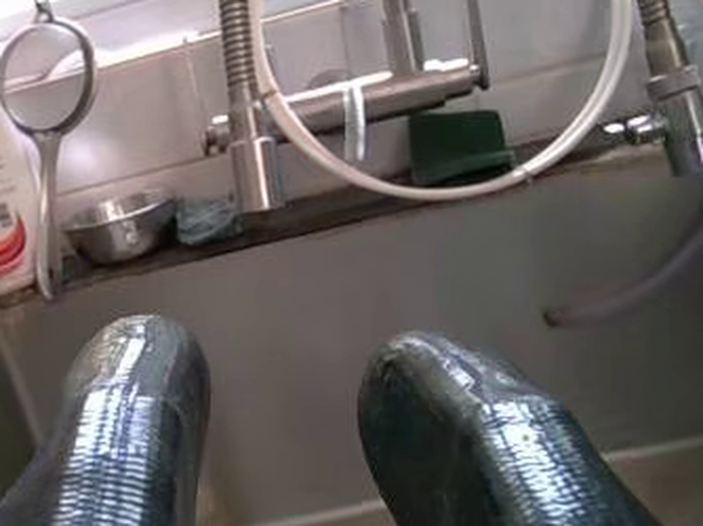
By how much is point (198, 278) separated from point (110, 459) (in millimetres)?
500

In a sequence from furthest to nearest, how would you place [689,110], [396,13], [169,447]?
[396,13], [689,110], [169,447]

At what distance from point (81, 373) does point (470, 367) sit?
3.8 cm

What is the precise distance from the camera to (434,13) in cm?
55.9

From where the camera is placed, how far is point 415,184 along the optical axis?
1.810ft

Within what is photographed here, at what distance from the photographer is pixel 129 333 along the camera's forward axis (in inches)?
3.39

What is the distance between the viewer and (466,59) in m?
0.558

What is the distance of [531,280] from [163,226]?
0.808 feet

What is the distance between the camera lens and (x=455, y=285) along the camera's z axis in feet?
1.884

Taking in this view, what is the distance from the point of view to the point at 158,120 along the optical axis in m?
0.576

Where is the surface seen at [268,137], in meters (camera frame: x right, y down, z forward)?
(-0.038, -0.055, 0.379)

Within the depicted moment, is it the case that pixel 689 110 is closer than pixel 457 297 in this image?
Yes

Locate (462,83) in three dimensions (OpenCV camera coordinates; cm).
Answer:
(6.7, -11.3, 55.6)

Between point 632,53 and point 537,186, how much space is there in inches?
4.30

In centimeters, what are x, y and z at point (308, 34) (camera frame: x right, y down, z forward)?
(-3.0, -15.0, 57.0)

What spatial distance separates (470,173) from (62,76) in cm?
27.6

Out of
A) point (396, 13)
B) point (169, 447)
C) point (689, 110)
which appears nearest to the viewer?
point (169, 447)

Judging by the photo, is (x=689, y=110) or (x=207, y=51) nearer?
(x=689, y=110)

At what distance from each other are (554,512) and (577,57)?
0.559m

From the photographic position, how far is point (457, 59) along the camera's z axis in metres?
0.558

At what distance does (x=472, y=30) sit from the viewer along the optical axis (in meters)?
0.560

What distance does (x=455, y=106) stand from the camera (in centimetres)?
59.5

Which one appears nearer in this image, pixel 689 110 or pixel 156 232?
pixel 689 110
